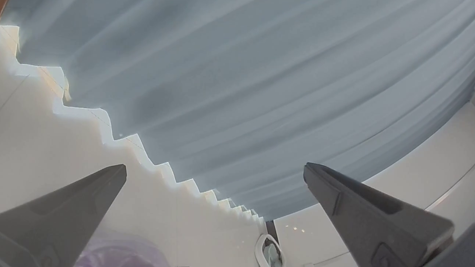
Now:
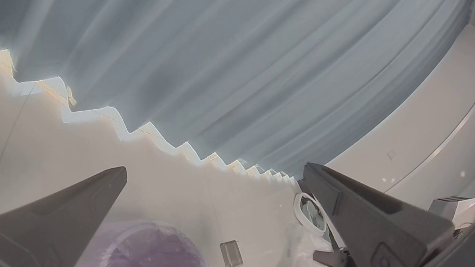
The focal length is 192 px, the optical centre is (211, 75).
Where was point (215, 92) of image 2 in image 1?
[208, 122]
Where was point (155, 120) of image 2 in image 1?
[142, 134]
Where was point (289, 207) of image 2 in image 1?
[251, 246]
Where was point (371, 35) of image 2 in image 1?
[371, 102]
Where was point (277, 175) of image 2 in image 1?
[247, 213]
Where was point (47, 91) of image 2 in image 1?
[45, 78]
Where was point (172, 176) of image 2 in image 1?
[144, 191]
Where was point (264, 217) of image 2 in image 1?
[225, 251]
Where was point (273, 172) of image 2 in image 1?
[243, 208]
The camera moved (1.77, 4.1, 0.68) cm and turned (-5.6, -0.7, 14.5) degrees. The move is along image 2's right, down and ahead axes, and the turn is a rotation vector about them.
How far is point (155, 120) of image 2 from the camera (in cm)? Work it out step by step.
Match in image 1: (142, 134)
Lens distortion: small
Corrected for the turn = (142, 134) rotated by (5.6, 0.7, -14.5) degrees = (161, 128)
Disparity in y = 128 - 120 = 8 px, too small to triangulate
Depth by eye ≈ 78.6 cm
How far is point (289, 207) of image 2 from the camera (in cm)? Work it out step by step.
Match in image 1: (251, 246)
Lens distortion: too large to triangulate
Depth by eye ≈ 131.5 cm
